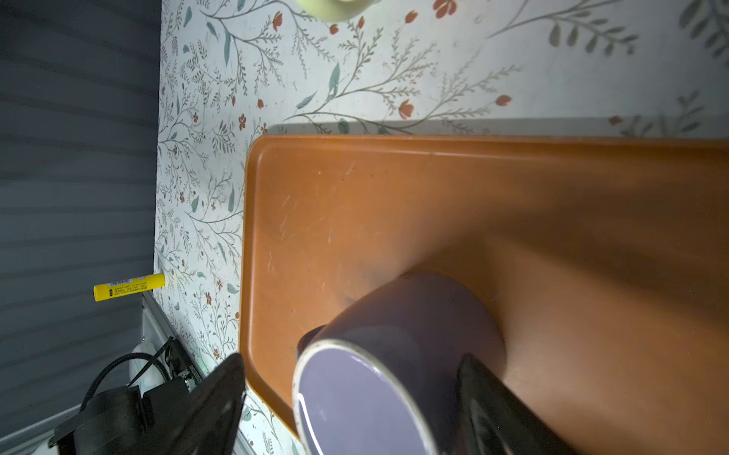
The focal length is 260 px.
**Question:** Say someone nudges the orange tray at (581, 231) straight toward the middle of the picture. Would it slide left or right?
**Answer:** left

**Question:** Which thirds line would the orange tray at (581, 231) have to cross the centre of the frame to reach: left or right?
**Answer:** left

